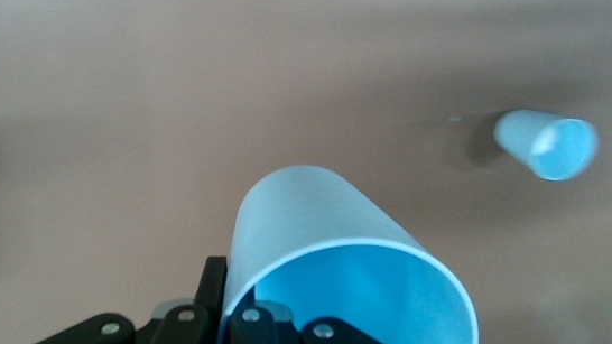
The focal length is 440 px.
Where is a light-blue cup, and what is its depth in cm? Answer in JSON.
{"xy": [556, 146], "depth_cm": 53.5}
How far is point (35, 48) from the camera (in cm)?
47.4
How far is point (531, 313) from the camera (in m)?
0.69
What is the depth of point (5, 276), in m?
0.56
